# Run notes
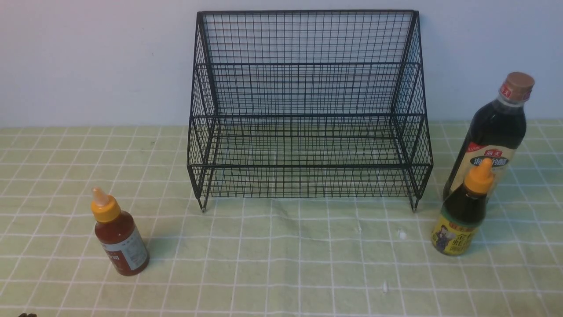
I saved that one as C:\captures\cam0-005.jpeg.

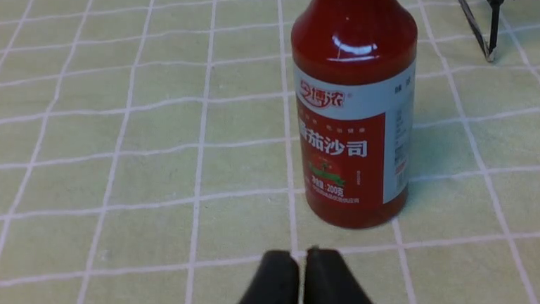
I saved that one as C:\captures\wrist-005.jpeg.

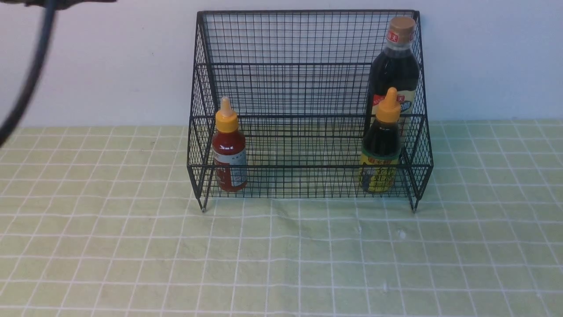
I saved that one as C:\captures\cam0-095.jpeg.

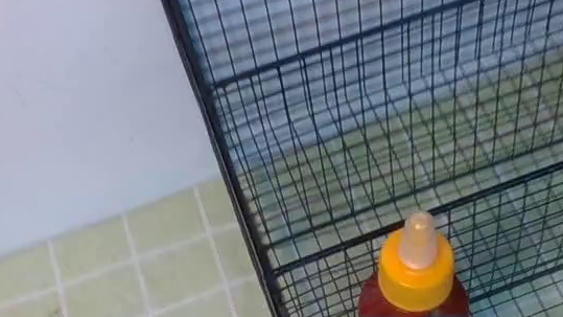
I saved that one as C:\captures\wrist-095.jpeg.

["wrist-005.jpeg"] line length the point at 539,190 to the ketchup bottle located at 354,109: 115 millimeters
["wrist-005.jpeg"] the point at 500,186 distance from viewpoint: 304 millimeters
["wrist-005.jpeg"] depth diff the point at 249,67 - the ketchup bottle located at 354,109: 155 millimeters
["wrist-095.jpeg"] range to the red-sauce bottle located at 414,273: 393 millimeters
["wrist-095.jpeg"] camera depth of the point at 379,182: 607 millimeters
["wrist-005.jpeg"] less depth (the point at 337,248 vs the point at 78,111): The point at 337,248
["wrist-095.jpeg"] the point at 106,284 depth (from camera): 601 millimeters
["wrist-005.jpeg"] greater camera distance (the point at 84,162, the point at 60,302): The point at 84,162
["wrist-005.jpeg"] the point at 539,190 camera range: 299 millimeters
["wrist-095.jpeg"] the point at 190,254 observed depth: 604 millimeters
